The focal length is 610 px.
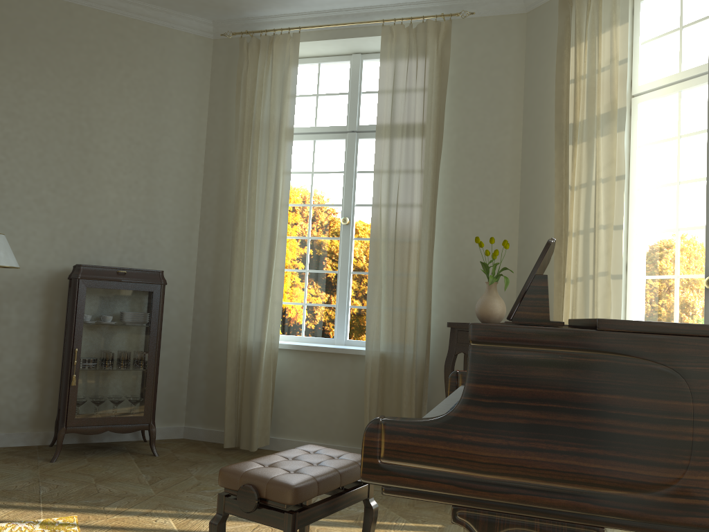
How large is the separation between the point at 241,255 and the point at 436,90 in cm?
202

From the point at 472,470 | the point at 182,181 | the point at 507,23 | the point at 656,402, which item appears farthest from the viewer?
the point at 182,181

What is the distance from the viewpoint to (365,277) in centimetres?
520

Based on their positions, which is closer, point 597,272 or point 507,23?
point 597,272

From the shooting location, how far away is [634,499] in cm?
132

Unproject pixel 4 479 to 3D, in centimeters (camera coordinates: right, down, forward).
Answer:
(-216, 132, 380)

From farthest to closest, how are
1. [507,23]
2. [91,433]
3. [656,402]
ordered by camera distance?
[507,23] > [91,433] > [656,402]

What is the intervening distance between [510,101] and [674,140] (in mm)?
1243

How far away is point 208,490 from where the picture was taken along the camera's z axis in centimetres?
382

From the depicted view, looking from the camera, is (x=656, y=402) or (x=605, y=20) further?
(x=605, y=20)

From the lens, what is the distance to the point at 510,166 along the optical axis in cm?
461

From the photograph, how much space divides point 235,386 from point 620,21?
12.2 feet

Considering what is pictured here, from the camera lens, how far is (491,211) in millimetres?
4626

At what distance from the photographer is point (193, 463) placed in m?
4.44

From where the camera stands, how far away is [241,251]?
5.01 m

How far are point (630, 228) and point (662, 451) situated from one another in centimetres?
305

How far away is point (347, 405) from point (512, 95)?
270 cm

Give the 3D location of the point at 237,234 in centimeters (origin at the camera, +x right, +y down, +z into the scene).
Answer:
(-95, -26, 498)

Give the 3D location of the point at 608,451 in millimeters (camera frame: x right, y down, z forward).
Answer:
(555, 404, 1339)

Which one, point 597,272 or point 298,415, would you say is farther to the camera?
point 298,415

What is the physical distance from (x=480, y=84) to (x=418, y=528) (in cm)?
321

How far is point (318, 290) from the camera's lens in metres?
5.31

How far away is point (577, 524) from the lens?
4.51ft
